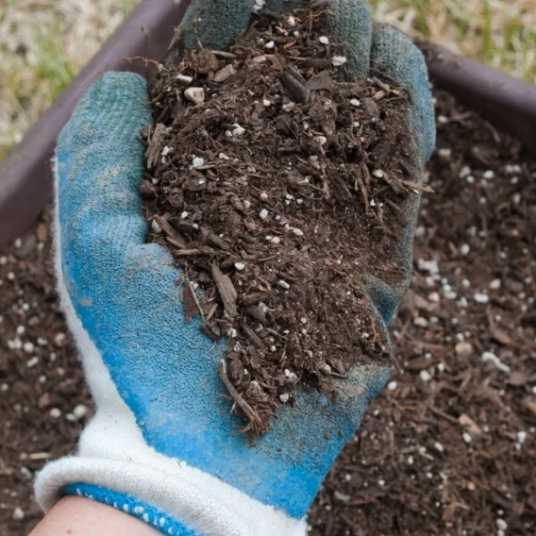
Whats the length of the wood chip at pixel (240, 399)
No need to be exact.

23 millimeters

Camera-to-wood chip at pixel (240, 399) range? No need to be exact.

358 millimeters

